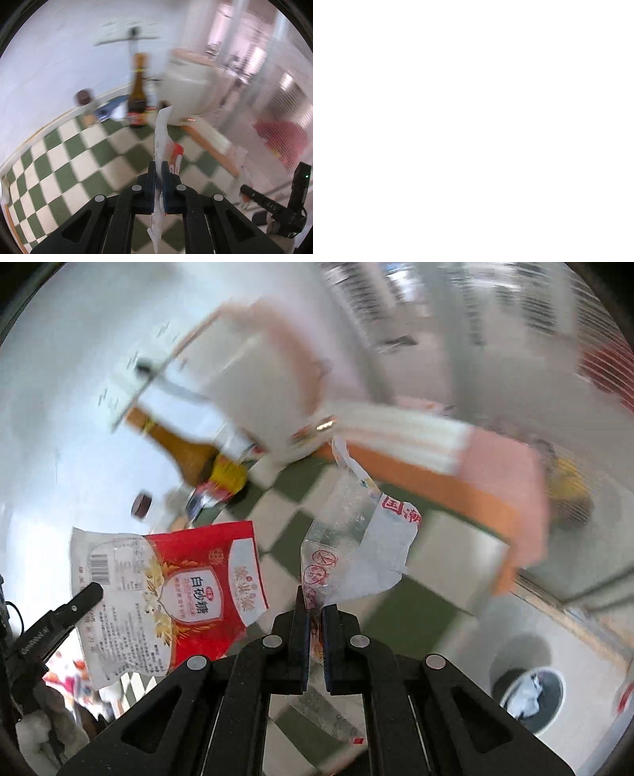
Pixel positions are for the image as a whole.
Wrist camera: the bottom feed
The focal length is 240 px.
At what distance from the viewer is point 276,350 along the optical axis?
21.4 cm

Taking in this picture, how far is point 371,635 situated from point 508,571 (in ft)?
0.47

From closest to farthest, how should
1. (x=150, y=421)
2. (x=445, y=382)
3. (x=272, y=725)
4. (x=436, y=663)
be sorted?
(x=436, y=663) < (x=272, y=725) < (x=150, y=421) < (x=445, y=382)

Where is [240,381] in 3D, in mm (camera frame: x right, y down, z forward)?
(-82, -168, 234)

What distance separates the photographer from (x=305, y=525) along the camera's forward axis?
311 mm

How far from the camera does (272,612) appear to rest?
28.3cm

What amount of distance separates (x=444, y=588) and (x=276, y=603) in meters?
0.19

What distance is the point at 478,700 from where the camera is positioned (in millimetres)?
44

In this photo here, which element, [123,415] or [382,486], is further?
[123,415]

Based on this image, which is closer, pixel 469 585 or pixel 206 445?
pixel 469 585

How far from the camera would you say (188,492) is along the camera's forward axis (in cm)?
50.4

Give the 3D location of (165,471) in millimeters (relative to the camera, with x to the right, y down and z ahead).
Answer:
(-320, -127, 452)

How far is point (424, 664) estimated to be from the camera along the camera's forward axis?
64mm

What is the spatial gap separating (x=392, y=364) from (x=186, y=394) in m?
0.41

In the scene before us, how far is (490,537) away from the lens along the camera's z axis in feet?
0.62

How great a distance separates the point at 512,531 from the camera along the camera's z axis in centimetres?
18.0

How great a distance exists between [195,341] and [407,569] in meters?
0.33
